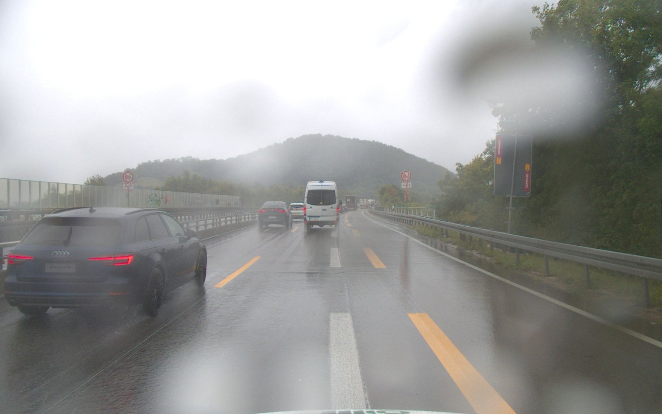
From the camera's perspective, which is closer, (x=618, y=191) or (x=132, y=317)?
(x=132, y=317)

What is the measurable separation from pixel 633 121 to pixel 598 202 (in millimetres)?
2895

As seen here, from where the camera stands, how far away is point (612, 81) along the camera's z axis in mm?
17934

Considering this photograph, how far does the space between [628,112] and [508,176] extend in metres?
4.36

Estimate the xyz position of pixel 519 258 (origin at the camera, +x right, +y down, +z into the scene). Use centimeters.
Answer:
(486, 139, 1475)

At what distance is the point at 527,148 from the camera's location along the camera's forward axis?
19.1m

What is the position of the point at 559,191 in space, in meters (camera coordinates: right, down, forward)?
(8.65, -0.45, 21.58)

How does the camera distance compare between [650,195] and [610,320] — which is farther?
[650,195]

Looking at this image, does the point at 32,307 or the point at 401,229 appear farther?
the point at 401,229

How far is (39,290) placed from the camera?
607 centimetres

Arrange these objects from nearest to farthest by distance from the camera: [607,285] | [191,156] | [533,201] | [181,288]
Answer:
1. [181,288]
2. [607,285]
3. [533,201]
4. [191,156]

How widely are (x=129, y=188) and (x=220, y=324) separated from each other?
1243 inches

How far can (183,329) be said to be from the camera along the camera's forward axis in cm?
670

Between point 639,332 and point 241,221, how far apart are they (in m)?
27.1

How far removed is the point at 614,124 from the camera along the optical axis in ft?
62.4

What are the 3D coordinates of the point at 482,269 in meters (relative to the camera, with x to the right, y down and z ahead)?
(3.64, 1.57, 13.91)

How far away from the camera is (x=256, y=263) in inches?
579

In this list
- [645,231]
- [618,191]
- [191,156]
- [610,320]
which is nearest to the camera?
[610,320]

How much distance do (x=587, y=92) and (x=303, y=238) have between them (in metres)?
15.6

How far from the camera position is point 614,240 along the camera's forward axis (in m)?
19.0

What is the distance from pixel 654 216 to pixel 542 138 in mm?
7784

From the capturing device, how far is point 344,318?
25.1ft

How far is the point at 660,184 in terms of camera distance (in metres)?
14.9
